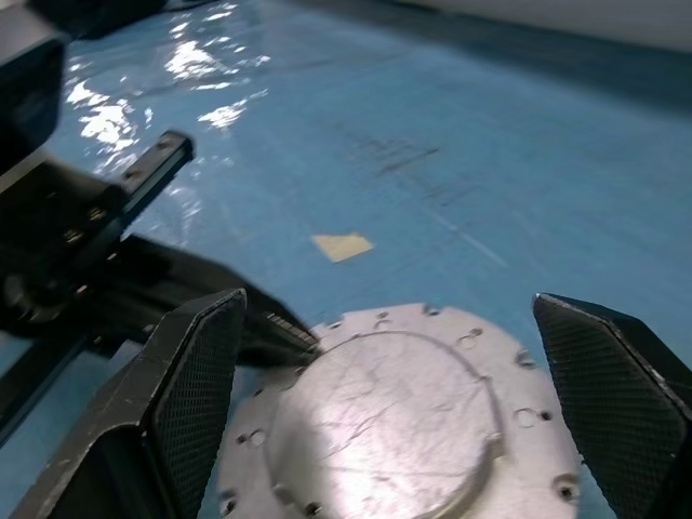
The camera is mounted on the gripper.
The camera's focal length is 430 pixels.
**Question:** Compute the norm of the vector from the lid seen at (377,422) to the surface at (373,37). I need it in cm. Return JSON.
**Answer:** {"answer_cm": 51.1}

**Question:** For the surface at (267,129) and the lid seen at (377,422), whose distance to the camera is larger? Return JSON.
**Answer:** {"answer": "surface at (267,129)"}

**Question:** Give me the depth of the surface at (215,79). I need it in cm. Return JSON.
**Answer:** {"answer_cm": 45.7}

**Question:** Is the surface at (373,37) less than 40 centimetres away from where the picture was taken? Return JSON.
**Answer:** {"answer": false}

